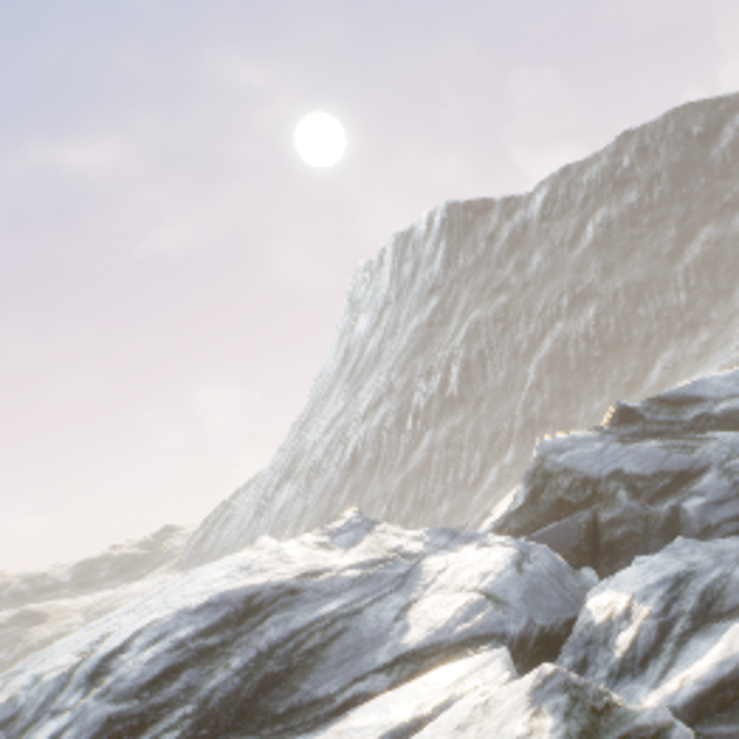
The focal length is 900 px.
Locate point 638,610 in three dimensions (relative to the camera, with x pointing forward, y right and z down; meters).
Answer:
(17.27, 5.49, 4.93)

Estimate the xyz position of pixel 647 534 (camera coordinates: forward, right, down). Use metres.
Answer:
(23.23, 7.52, 4.50)

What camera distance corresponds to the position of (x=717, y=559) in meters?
18.0

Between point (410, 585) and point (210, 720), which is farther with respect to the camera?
point (410, 585)

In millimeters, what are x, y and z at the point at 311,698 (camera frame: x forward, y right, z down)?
(17073, -1123, 6473)

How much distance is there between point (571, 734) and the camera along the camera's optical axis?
9.96m

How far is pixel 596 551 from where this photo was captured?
25.0 m

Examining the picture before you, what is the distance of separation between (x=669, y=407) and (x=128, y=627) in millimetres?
16557

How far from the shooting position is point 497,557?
2000 centimetres

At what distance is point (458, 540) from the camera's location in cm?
2198

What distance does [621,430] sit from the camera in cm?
2692

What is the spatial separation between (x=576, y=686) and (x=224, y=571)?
13.8 metres

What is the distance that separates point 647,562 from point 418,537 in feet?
20.2

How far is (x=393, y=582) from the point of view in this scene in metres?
20.7

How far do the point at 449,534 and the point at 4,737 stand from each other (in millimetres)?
10889

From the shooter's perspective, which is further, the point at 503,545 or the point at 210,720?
the point at 503,545

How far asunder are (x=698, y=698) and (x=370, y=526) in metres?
12.1

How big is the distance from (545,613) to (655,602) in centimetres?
228

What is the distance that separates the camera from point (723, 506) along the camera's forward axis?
2140 cm

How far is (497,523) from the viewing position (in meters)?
28.4
